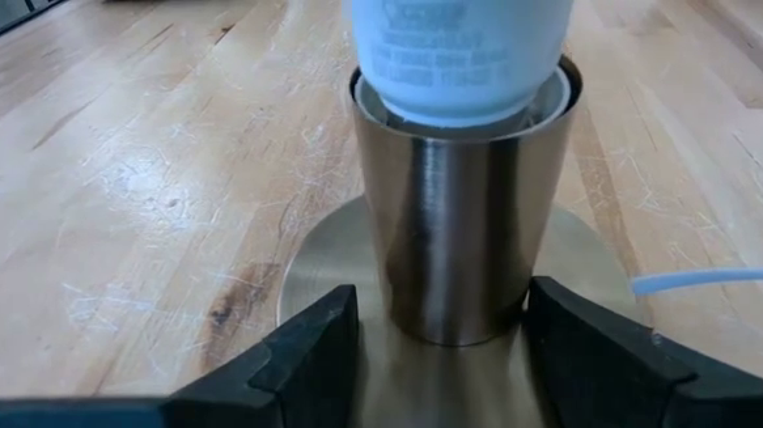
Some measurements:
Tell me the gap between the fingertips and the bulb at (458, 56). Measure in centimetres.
My estimate: 6.8 cm.
